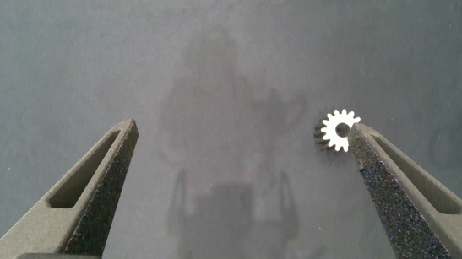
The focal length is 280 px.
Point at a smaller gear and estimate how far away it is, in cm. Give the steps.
Pixel: (334, 127)
Edges: (327, 148), (343, 108)
Apparent size = sqrt((343 - 327)^2 + (148 - 108)^2) = 43 px
Real size: about 4.3 cm
Distance from the camera = focal length * real size / apparent size = 280 * 4.3 / 43 = 28.0 cm
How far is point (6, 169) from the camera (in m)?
0.298
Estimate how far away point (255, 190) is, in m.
0.289
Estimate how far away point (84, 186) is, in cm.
8.9
